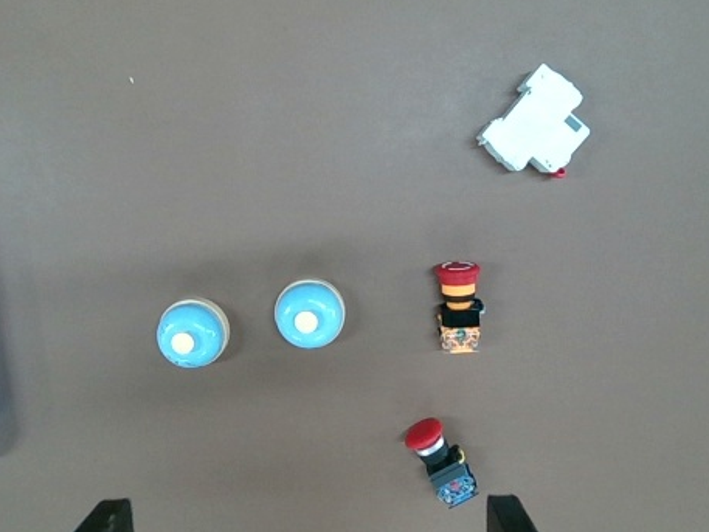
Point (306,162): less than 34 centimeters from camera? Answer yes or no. no
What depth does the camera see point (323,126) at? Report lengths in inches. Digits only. 20.7
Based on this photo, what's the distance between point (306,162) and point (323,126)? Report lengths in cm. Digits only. 3.4
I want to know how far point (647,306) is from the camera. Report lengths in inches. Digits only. 21.1
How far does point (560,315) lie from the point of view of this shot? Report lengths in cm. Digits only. 54.2
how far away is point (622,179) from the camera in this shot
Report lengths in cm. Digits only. 52.2
